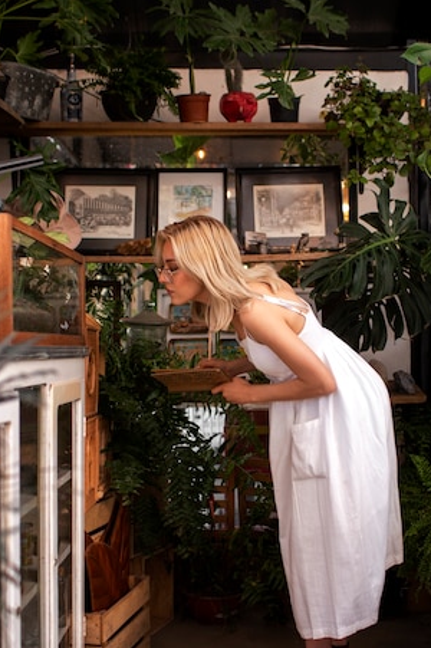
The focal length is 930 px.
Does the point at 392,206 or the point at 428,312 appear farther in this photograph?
the point at 392,206

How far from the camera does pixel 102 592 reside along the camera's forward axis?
3.26m

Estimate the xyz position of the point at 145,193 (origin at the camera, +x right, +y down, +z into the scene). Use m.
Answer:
(-0.35, -0.66, 4.69)

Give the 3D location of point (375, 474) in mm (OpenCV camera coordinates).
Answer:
(543, 512, 3123)

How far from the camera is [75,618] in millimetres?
2973

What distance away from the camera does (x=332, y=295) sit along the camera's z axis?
4.48 m

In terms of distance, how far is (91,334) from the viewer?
11.5ft

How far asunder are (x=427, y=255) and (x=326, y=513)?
1.10 m

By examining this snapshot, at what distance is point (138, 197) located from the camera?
4683 millimetres

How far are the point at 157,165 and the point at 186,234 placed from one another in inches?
70.6

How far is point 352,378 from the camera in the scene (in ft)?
10.3

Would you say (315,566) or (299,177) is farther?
(299,177)

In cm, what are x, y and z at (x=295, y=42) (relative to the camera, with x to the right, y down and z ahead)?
(38, -136, 448)

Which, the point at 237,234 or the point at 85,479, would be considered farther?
the point at 237,234

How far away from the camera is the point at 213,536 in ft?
13.9

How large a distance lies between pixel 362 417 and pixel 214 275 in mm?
698

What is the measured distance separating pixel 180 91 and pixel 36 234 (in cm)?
274

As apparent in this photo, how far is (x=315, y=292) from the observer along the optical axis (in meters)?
4.07

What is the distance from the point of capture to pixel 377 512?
312 centimetres

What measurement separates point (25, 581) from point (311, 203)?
2780 millimetres

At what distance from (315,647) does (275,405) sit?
86 cm

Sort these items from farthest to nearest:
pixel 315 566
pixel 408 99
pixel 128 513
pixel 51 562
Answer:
1. pixel 408 99
2. pixel 128 513
3. pixel 315 566
4. pixel 51 562

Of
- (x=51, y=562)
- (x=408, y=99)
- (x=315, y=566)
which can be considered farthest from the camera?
(x=408, y=99)
